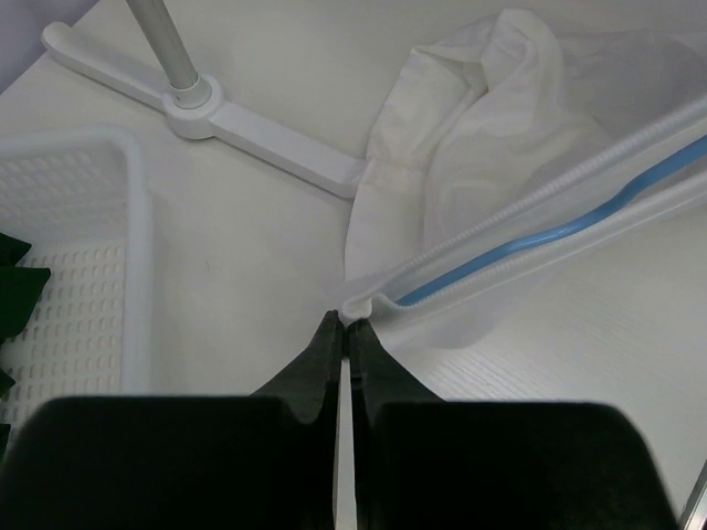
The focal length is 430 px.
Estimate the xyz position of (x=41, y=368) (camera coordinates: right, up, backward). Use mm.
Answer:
(-254, -80, -344)

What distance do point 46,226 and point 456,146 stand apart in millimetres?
356

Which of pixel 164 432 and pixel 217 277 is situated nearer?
pixel 164 432

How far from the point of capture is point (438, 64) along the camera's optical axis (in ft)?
1.344

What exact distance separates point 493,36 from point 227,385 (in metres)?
0.395

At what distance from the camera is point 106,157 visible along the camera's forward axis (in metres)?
0.303

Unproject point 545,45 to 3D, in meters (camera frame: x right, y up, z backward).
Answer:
(0.182, 0.214, -0.407)

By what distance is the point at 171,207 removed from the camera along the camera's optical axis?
0.387m

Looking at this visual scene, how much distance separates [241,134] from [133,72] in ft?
0.455

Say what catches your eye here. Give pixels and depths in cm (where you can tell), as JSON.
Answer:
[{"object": "thin light blue plastic hanger", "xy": [554, 231]}, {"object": "white perforated plastic basket", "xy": [135, 265], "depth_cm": 25.9}]

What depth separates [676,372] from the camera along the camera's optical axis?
316 millimetres

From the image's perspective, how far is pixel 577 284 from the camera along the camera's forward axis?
13.42 inches

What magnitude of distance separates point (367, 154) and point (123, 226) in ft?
0.719

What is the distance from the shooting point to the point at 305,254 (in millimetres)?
365

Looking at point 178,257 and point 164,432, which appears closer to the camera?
point 164,432

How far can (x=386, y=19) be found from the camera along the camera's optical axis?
0.434 metres

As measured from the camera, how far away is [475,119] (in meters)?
0.380

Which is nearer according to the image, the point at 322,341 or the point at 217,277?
the point at 322,341
